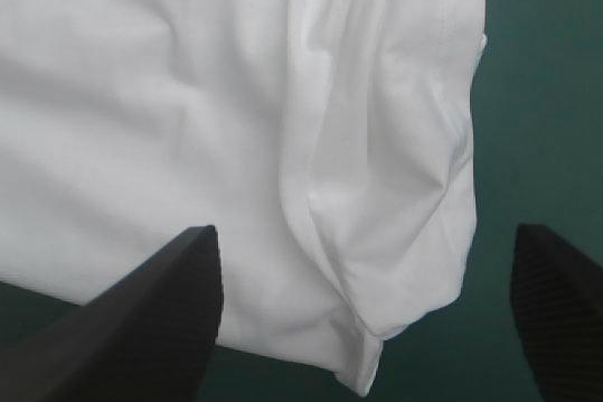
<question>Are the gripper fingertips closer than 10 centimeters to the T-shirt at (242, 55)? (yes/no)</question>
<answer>no</answer>
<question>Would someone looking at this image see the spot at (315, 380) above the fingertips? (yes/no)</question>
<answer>no</answer>
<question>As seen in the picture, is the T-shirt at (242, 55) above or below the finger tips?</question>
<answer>above</answer>
